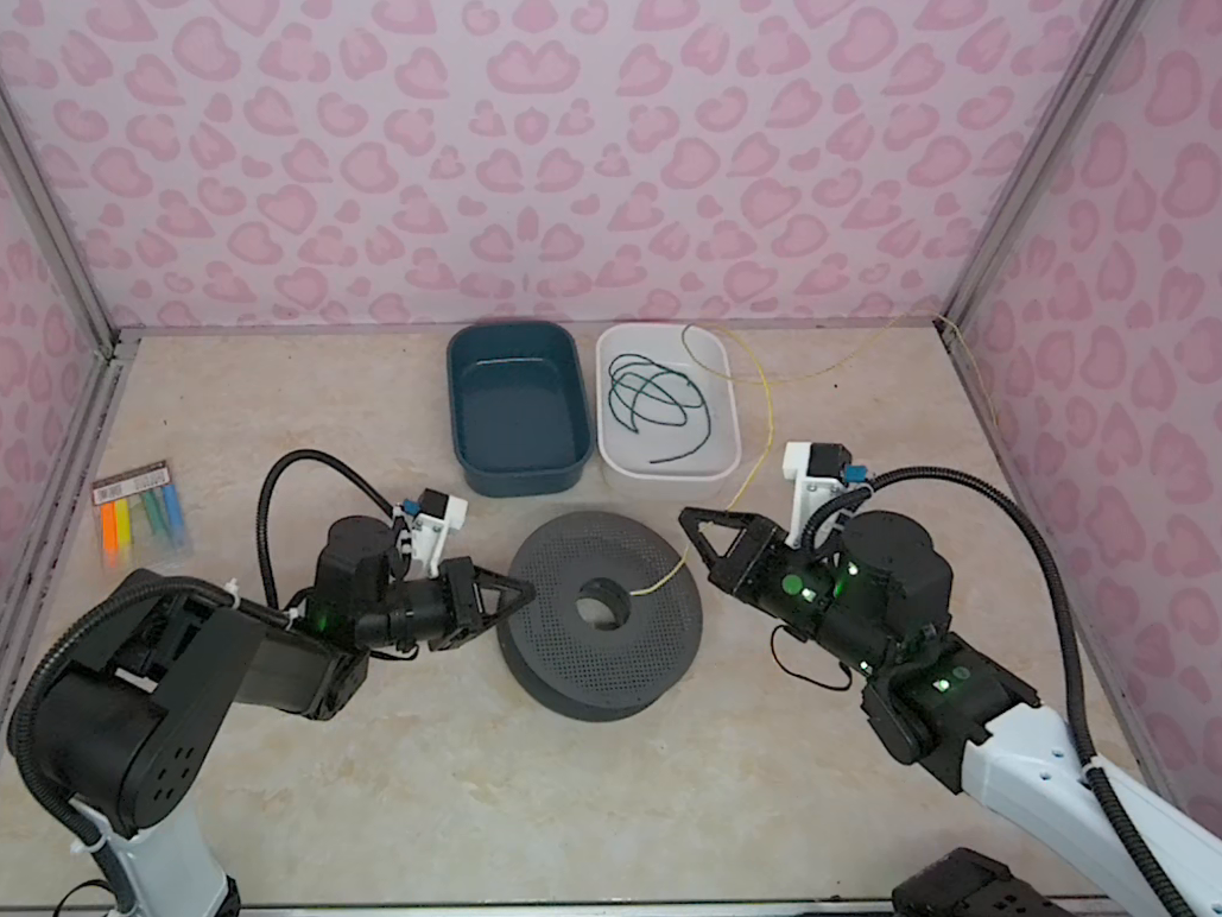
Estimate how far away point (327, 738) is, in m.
0.88
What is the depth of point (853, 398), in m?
1.16
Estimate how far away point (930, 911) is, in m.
0.66
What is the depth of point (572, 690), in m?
0.84
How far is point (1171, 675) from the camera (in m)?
0.89
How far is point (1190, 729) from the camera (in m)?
0.87
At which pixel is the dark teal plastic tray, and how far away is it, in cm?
(517, 386), 117.4 cm
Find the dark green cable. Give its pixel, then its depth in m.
(608, 374), 1.133 m
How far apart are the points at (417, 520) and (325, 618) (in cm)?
14.4
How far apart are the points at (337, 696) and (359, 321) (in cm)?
64.2
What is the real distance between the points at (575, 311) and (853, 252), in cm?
37.5
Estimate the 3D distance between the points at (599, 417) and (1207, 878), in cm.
68.1
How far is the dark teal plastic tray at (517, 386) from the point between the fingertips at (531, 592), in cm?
36.3
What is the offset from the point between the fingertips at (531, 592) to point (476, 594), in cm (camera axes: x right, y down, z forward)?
-5.4, -0.5, -3.4
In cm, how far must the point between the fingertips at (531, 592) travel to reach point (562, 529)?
7.6
